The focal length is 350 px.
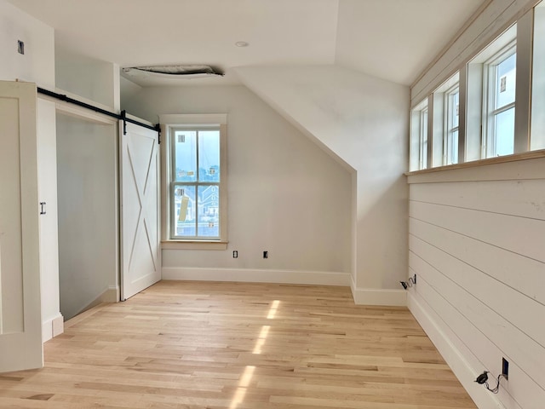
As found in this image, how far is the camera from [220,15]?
296 centimetres

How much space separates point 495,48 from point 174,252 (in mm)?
4513

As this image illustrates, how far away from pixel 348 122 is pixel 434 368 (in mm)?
2678

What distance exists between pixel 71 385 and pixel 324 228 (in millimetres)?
3478

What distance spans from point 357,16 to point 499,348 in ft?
8.35

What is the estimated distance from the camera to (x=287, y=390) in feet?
7.64

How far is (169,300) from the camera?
166 inches

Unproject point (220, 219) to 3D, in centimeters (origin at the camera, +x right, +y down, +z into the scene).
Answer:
(-76, 22, 514)

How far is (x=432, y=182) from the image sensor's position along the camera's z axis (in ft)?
10.2

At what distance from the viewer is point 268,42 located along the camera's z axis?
11.5ft

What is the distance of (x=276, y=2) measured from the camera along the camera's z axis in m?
2.73

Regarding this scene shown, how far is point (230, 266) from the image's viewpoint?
5.15 m

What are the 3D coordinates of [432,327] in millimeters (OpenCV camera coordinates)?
(1416, 1091, 3082)

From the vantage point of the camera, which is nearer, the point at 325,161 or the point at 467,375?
the point at 467,375

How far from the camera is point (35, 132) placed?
8.32 ft

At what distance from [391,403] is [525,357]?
88 centimetres

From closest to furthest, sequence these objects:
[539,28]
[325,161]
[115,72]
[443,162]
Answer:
1. [539,28]
2. [443,162]
3. [115,72]
4. [325,161]

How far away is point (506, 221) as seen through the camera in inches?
72.9

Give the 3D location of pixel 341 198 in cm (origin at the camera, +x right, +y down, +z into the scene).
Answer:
(97, -8, 494)

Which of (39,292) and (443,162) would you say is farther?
(443,162)

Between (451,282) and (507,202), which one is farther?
(451,282)

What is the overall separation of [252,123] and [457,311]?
11.8 feet

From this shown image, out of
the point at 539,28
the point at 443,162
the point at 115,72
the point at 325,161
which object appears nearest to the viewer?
the point at 539,28
